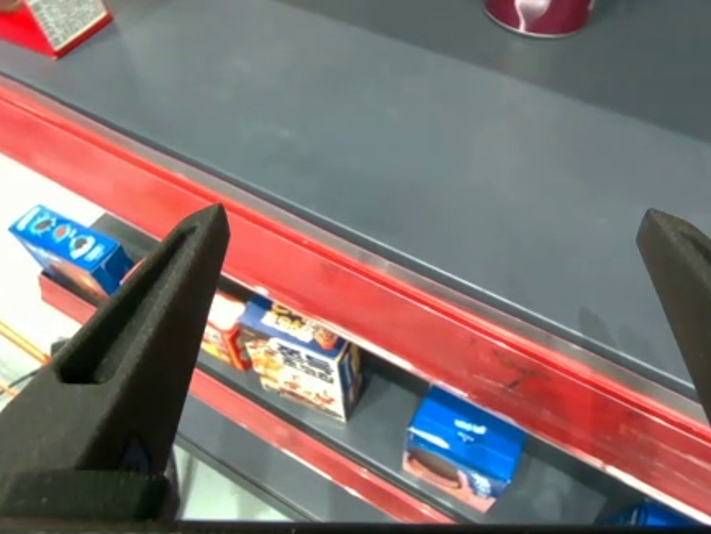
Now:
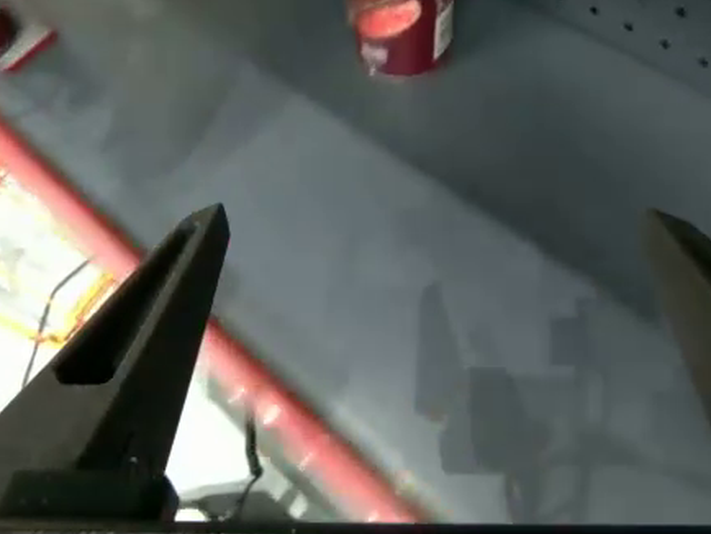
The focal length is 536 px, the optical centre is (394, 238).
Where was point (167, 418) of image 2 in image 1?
on the gripper
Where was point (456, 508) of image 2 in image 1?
out of view
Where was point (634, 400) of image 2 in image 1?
out of view
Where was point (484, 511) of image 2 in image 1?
out of view
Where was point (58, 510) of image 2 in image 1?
on the gripper
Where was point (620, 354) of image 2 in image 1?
out of view
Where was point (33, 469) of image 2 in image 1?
on the gripper
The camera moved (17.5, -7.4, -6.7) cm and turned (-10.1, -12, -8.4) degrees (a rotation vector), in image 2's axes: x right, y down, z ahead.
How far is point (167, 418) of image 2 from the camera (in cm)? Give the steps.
In image 1: it moves with the camera, so can't triangulate
Estimated depth ≈ 9.0 cm
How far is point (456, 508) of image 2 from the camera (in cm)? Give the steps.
In image 1: out of view, so can't triangulate
Estimated depth ≈ 26.5 cm
